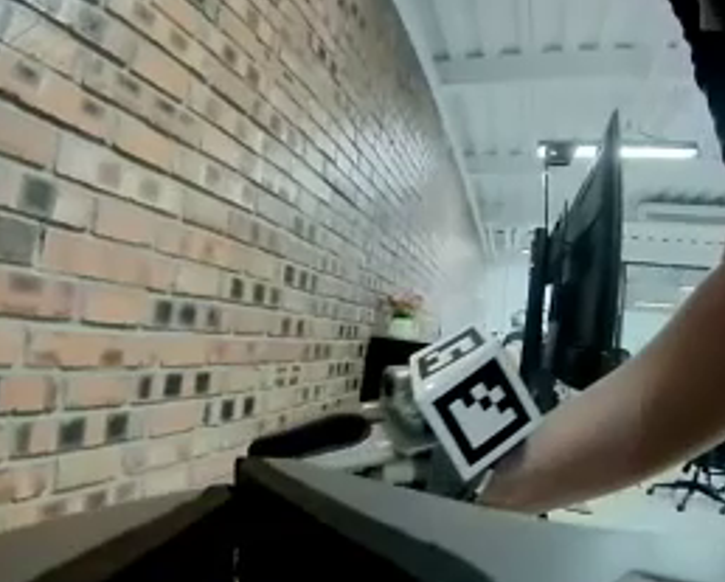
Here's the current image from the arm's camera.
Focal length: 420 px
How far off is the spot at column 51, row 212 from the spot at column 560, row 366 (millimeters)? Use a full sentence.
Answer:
A straight line from the spot at column 560, row 366 to the spot at column 51, row 212 would be 1483 mm long.
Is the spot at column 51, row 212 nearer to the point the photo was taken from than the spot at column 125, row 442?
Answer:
Yep.
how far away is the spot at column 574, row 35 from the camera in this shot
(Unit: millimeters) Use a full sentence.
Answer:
The image puts the spot at column 574, row 35 at a depth of 2362 mm.
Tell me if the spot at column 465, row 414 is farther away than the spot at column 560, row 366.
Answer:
Nope.
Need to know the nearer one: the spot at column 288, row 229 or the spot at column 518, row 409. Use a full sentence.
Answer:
Between the spot at column 288, row 229 and the spot at column 518, row 409, the one closer to the camera is the spot at column 518, row 409.
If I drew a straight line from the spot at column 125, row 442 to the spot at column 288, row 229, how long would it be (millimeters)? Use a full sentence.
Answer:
A straight line from the spot at column 125, row 442 to the spot at column 288, row 229 would be 599 mm long.
